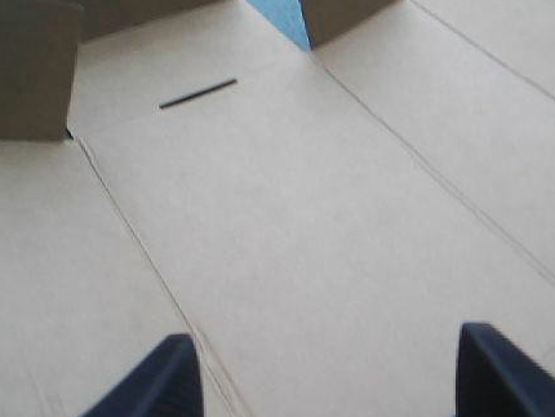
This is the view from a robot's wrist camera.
how far the board at (302, 213) from gripper fingers
Write numbers in words. Answer: Ten inches
